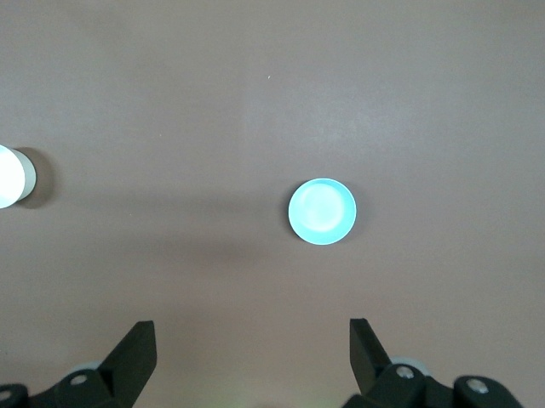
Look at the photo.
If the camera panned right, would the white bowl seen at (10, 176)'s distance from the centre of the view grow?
Yes.
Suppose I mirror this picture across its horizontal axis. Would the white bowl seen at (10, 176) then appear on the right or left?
Left.
